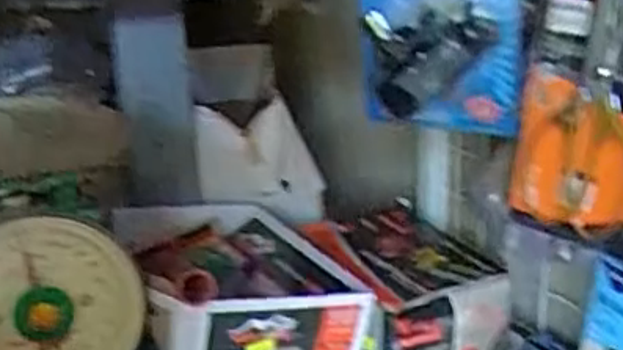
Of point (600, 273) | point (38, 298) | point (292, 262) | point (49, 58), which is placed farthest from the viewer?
point (49, 58)

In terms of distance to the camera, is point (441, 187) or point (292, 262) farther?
point (441, 187)

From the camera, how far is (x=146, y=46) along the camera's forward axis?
2.635ft

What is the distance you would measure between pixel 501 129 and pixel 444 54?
0.097 metres

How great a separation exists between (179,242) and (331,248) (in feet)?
0.470

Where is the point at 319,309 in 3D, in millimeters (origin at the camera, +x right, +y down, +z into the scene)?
(6, 102, 671)

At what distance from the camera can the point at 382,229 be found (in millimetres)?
887

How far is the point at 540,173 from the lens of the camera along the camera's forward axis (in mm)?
692

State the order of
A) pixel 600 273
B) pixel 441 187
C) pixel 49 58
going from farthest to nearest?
pixel 49 58, pixel 441 187, pixel 600 273

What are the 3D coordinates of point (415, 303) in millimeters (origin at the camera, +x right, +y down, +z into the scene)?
(85, 106, 727)

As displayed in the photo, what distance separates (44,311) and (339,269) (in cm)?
25.4

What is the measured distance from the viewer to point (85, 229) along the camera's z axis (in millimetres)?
624

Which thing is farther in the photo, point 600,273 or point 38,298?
point 600,273

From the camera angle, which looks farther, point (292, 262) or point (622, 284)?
point (292, 262)

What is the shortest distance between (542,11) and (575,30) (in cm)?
3.8

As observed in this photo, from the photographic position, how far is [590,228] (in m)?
0.649

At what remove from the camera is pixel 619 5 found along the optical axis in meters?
0.646

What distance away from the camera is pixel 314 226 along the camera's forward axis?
85.9 cm

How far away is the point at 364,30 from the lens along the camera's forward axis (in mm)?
712

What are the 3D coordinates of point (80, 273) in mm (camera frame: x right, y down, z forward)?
(-164, 71, 645)

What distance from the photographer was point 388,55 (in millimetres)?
684

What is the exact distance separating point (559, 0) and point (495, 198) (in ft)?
0.579

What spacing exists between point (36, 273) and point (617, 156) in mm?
418
